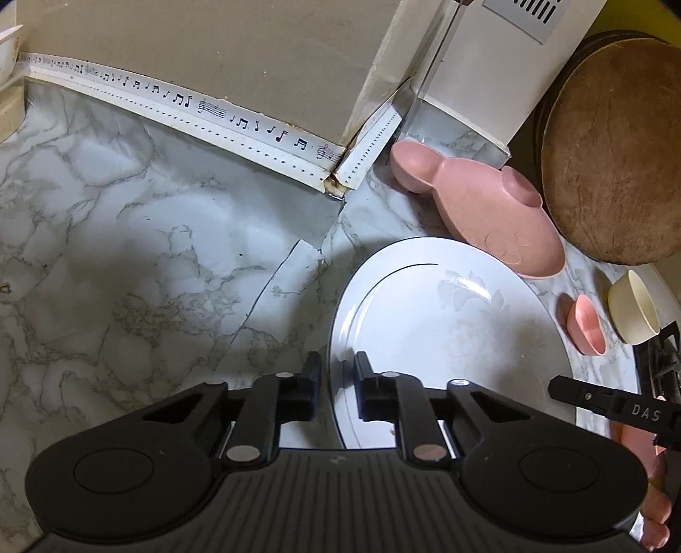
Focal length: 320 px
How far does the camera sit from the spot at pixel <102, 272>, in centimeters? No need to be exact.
It's about 16 cm away.
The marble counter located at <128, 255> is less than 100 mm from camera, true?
No
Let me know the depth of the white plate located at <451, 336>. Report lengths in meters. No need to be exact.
0.20 m from the camera.
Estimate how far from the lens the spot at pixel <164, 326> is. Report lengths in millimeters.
160 mm.
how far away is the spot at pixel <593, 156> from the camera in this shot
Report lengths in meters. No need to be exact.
It's about 0.27 m away.
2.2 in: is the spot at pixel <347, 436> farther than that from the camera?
Yes
